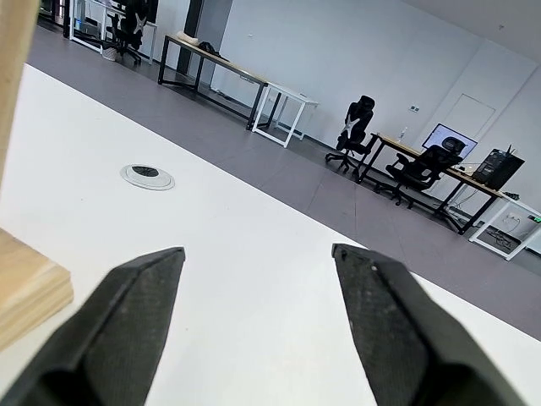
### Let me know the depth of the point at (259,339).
192 mm

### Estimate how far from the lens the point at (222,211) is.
321 mm

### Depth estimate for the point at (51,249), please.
193 mm

